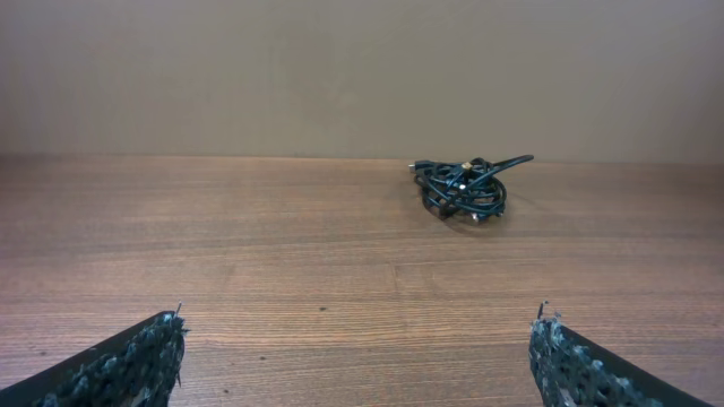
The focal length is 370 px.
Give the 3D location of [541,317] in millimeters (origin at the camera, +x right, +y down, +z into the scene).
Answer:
(162, 103, 332)

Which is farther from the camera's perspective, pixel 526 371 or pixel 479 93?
pixel 479 93

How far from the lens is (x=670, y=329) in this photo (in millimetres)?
327

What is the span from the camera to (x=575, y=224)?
47.5cm

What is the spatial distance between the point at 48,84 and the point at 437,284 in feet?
1.989

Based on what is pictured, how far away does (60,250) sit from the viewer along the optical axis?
14.74 inches

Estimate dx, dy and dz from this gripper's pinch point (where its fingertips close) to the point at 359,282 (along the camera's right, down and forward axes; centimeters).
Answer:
(-0.3, 4.2, 26.4)

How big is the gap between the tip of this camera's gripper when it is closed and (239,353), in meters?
0.224

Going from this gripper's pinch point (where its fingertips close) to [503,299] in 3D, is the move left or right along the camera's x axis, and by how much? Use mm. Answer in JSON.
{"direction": "right", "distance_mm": 136}

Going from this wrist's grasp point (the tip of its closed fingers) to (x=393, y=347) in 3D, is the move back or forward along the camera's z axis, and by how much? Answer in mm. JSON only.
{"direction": "forward", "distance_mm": 200}

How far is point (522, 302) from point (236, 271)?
27.7cm

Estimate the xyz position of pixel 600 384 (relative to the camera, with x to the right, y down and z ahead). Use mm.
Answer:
(45, 35, 70)

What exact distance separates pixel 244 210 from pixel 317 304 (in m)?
0.187

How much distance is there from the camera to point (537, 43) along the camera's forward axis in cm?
55.8

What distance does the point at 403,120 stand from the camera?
0.600 metres

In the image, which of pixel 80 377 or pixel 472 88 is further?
pixel 472 88

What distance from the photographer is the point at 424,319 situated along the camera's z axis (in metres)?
0.323

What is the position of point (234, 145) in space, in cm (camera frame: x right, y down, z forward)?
(-20.8, -9.6, 59.5)

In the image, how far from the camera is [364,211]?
18.62 inches

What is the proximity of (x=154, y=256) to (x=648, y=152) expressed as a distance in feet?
2.665

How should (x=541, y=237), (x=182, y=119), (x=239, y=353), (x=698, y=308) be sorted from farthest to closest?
(x=182, y=119) → (x=541, y=237) → (x=698, y=308) → (x=239, y=353)

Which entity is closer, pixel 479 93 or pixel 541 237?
pixel 541 237

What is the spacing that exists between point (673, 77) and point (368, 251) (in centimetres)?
60.8

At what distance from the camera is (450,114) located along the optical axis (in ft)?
1.978

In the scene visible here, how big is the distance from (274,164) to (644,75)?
621 millimetres

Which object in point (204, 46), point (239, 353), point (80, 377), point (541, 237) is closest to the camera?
point (80, 377)

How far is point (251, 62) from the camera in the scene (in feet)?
1.757
